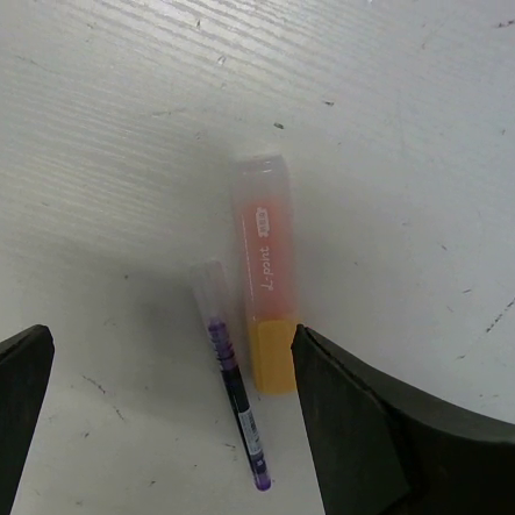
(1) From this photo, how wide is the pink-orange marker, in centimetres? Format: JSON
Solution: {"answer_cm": 2.3}
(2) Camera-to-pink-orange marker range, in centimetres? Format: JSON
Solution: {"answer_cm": 20.9}
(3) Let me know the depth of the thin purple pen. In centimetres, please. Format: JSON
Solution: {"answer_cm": 23.4}
